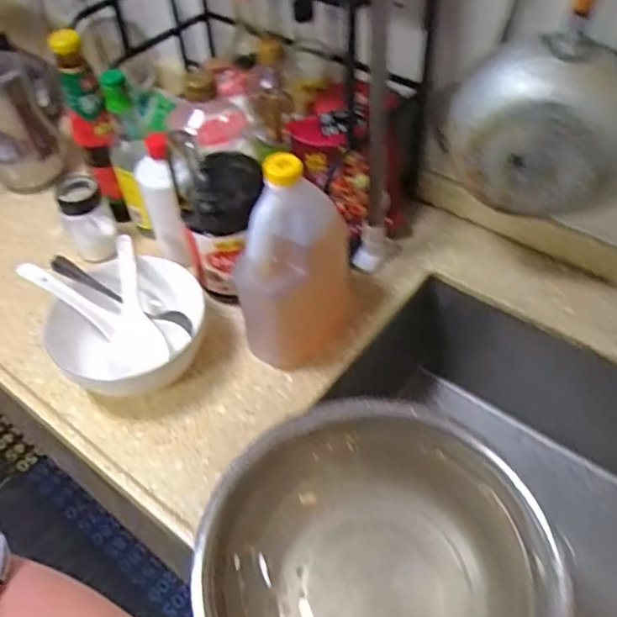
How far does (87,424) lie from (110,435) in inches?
1.19

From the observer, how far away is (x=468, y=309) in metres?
0.901

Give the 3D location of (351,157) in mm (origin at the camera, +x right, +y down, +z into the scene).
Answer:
(52, -182, 752)

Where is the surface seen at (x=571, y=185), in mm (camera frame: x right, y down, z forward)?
(286, -134, 679)

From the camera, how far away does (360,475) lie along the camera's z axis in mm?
602

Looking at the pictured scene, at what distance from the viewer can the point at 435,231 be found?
34.58 inches

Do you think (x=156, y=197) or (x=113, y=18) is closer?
(x=156, y=197)

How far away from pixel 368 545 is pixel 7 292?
602 mm

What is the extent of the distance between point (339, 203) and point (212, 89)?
239 millimetres

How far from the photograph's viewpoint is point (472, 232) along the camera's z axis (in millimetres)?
859

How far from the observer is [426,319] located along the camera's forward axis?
3.032 feet

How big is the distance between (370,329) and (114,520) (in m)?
0.992

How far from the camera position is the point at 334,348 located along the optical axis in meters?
0.789

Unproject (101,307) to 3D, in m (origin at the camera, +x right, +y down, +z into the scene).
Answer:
(-0.251, -0.002, 0.755)

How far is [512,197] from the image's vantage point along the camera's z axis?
0.698 metres

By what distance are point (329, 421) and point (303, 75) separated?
0.450 meters

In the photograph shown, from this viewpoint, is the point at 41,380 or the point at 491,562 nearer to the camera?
the point at 491,562

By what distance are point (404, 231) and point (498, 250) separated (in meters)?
0.136

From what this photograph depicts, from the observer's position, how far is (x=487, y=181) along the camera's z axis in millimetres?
695

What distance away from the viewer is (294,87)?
2.621 feet

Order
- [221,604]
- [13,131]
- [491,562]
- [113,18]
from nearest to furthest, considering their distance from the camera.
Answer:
[221,604]
[491,562]
[13,131]
[113,18]

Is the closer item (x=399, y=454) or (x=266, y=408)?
(x=399, y=454)

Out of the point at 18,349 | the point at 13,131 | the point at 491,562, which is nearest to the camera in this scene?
the point at 491,562
